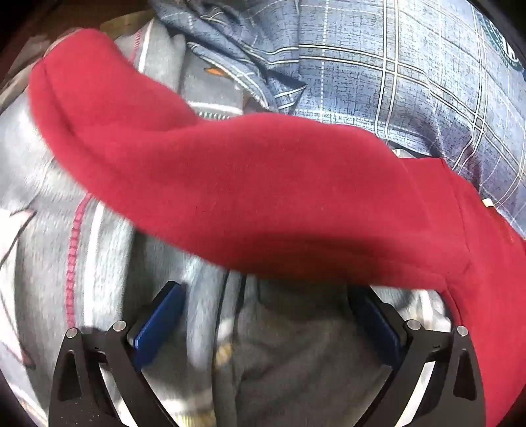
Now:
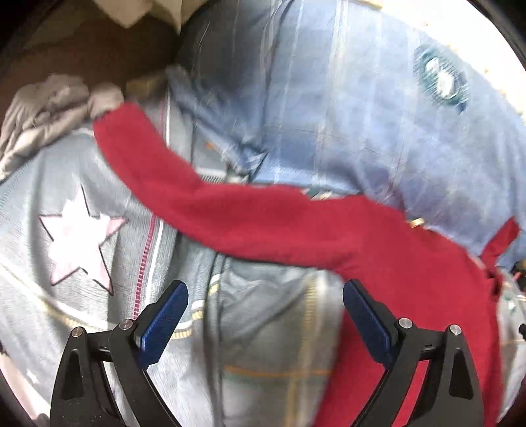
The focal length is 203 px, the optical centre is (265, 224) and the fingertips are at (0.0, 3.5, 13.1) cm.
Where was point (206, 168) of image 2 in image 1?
[206, 102]
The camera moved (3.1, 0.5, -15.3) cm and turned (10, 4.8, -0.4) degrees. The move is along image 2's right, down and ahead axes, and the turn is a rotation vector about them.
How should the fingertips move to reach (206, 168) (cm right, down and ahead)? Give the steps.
Same point in image 1: (206, 102)
Lens distortion: too large to triangulate
Estimated depth ≈ 32.8 cm
Right of the camera ≈ -10.1 cm
Down from the camera ≈ -9.6 cm
From the fingertips = (right, down, depth) − fingertips = (-10.1, -9.6, 32.8) − (0.0, 3.5, 13.1) = (-10.1, -13.1, 19.7) cm
Between the fingers? no
